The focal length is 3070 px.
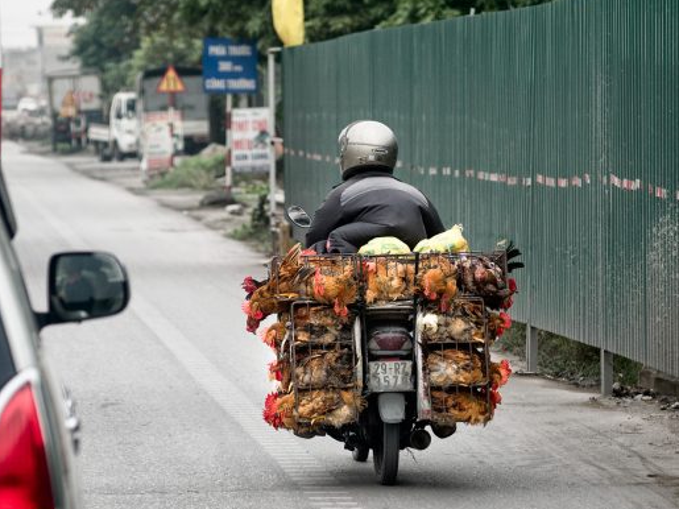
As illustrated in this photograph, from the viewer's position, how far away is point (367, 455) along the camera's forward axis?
51.5 feet

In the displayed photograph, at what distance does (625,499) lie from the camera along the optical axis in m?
14.0

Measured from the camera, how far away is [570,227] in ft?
68.6

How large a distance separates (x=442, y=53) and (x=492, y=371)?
11.9 meters

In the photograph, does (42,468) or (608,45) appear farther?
(608,45)

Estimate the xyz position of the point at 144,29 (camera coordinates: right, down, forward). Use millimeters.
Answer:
(-5079, -5851, 79833)

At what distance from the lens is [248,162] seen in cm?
4800

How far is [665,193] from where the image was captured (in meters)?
17.7

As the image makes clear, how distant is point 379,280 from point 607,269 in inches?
212

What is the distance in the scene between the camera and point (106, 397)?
19366 millimetres

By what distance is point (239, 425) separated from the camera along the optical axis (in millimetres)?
17572

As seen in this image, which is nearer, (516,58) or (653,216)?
(653,216)

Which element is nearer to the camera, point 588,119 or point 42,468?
point 42,468

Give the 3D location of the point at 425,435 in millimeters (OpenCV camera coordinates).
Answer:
(409, 866, 14649)

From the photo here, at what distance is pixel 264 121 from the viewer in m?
48.8

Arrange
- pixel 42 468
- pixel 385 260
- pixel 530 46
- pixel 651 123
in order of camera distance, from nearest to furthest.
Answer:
pixel 42 468, pixel 385 260, pixel 651 123, pixel 530 46

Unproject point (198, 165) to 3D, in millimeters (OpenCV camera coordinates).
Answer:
(-3248, -2049, 70618)

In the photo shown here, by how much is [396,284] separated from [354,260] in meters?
0.23

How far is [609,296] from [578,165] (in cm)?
152

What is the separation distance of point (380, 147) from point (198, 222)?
34.2 meters

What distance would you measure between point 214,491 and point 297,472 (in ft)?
3.20

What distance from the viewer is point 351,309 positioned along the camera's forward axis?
47.2ft

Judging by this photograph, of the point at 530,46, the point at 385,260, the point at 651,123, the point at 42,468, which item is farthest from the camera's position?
the point at 530,46
